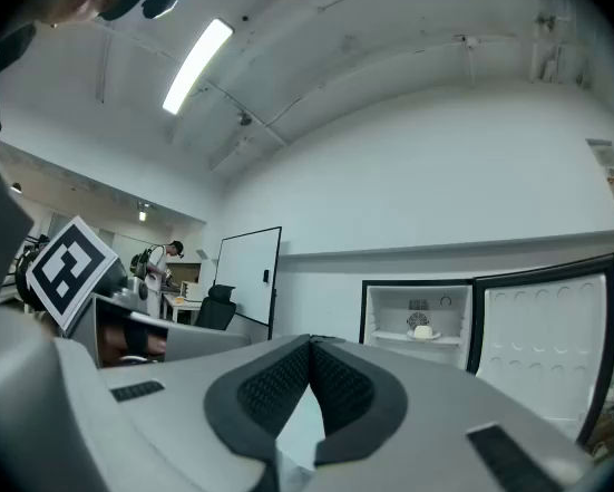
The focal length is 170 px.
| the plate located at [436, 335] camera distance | 0.48 meters. |
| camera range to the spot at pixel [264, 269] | 1.49 meters. |
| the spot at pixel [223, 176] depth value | 3.03 meters. |
